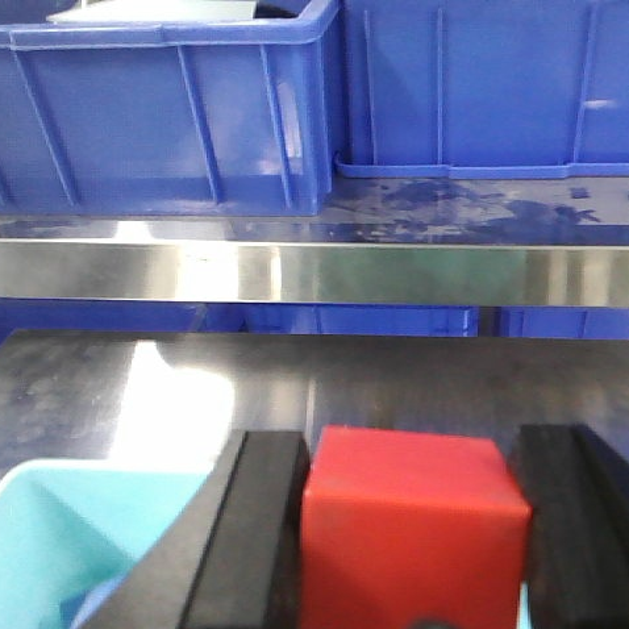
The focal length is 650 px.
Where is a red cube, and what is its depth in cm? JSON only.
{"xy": [416, 519], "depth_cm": 9.6}
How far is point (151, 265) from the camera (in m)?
0.552
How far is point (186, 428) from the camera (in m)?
0.509
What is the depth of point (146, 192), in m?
0.596
